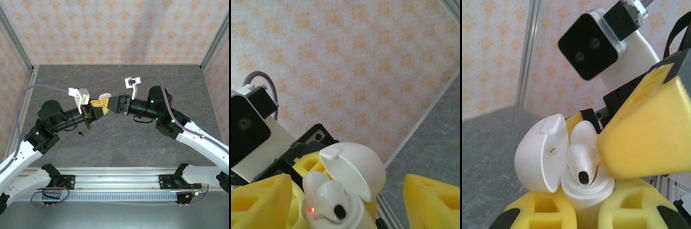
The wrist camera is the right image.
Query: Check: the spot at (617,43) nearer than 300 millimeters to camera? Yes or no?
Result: Yes.
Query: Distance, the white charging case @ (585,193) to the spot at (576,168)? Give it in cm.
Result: 0.9 centimeters.
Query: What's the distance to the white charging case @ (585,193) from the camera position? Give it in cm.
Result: 6.7 centimeters.
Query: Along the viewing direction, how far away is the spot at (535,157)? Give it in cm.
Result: 6.8 centimeters.
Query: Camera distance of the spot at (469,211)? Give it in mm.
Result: 439 millimeters.
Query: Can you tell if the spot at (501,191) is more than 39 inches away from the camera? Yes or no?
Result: No.
